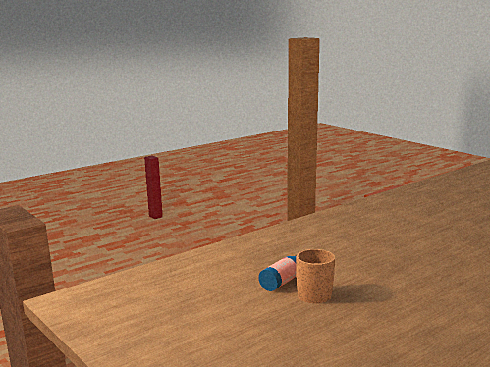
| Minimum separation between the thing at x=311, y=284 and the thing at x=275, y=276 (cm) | 2.8 |
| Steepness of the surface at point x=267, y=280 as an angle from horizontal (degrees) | 90 |
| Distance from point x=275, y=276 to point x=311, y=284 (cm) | 8.0 |
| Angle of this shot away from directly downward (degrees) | 73 |
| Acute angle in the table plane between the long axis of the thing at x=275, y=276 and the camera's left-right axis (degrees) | 52 |
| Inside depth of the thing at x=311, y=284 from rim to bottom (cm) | 7.8 |
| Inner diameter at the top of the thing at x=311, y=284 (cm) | 6.5 |
